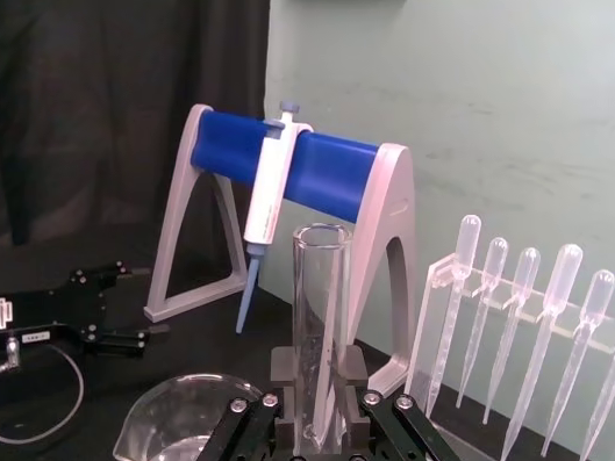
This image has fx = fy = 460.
I'm wondering how far the surface at 503,148 is from the surface at 251,332. [cm] Answer: about 46.5 cm
I'd like the distance from the camera to the surface at 251,332. [cm] Answer: about 59.4 cm
Using depth, how far is the surface at 281,99 from the surface at 136,71? [cm] Answer: about 29.6 cm
